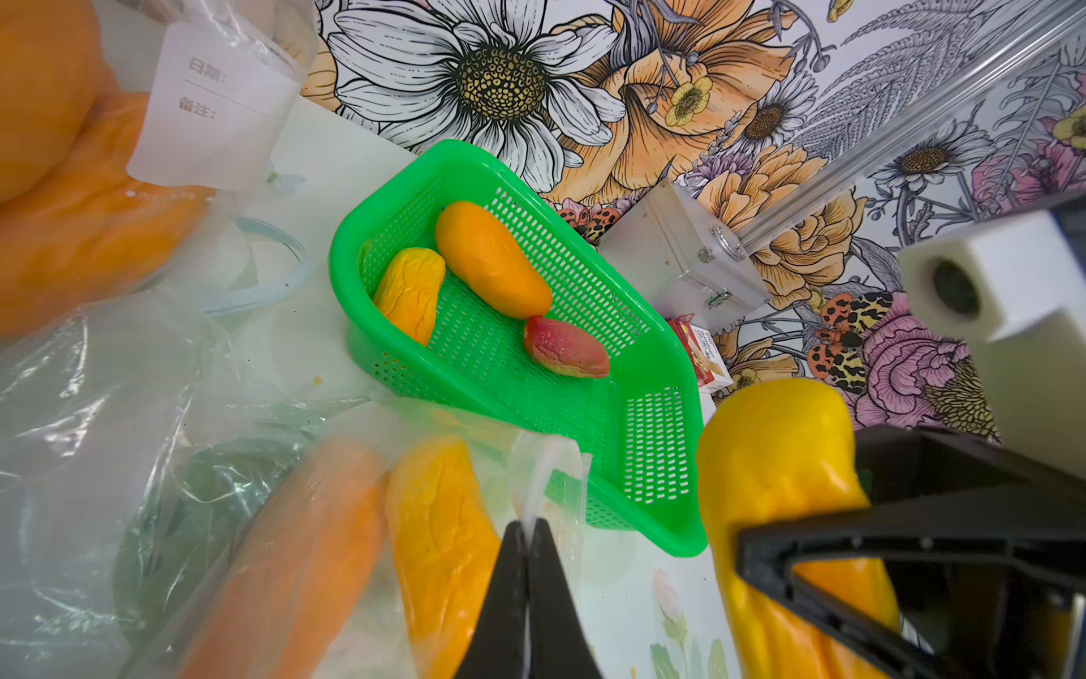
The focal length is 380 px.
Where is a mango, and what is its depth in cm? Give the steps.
Pixel: (481, 250)
Edges: (441, 214), (547, 312)
Apparent size = √((547 - 441)² + (312 - 214)²) = 144 px
Physical size ≈ 14.7 cm
Depth = focal length × physical size / apparent size = 380 × 14.7 / 144 = 38.8 cm
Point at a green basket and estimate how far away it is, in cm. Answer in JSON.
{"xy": [631, 416], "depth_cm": 47.5}
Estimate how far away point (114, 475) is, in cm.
19.6
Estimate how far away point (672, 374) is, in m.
0.471
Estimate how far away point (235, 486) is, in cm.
22.3
